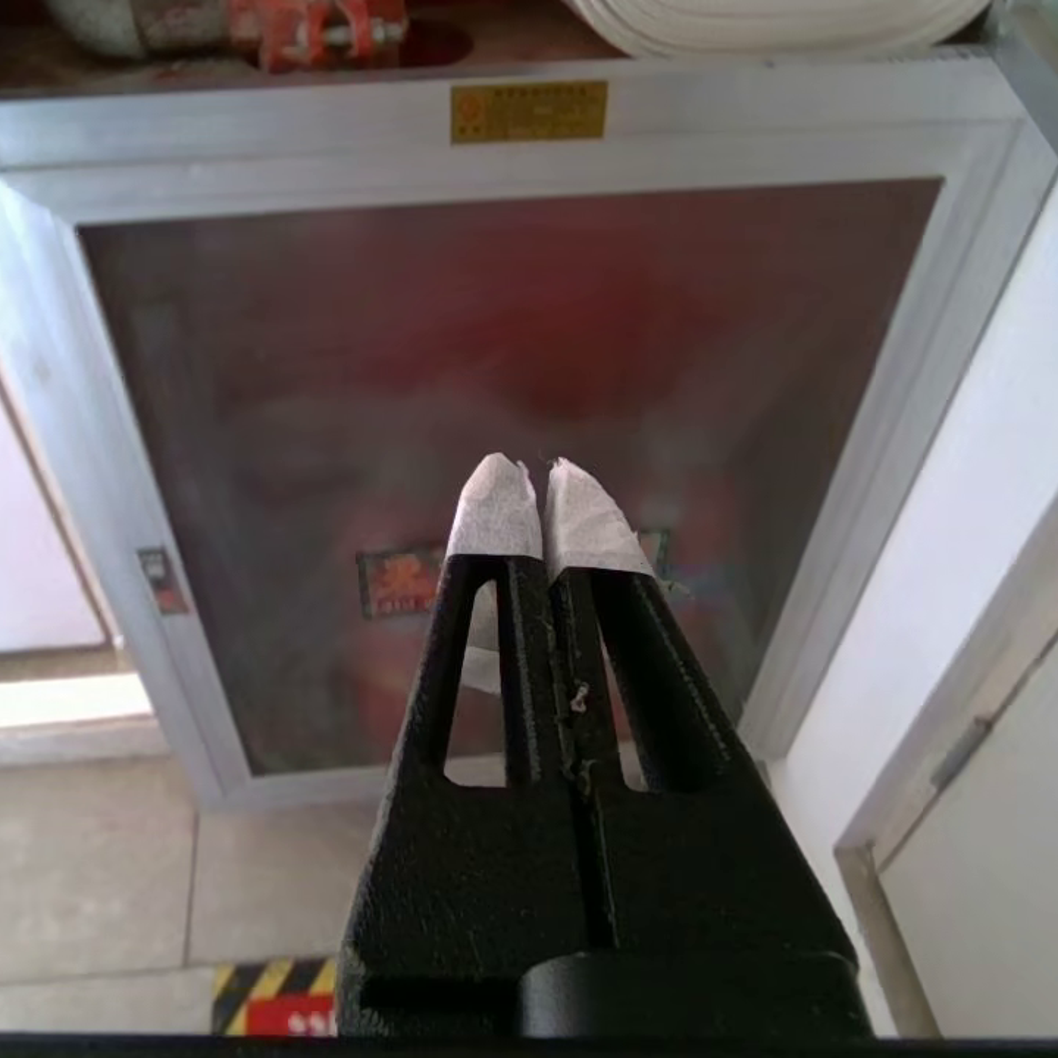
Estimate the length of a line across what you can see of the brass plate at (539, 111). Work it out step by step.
Real size ≈ 9.1 cm
Endpoints: (451, 114), (606, 110)
Size in pixels = √((606 - 451)² + (114 - 110)²) = 155 px
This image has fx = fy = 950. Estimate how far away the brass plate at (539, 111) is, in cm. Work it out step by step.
Depth = focal length · real size / size in pixels = 950 · 9.1 / 155 = 55.8 cm
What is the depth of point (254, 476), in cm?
74.5
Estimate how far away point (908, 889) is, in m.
0.942
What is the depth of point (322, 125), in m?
0.549
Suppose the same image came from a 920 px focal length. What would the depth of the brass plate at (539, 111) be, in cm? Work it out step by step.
Depth = focal length · real size / size in pixels = 920 · 9.1 / 155 = 54.0 cm
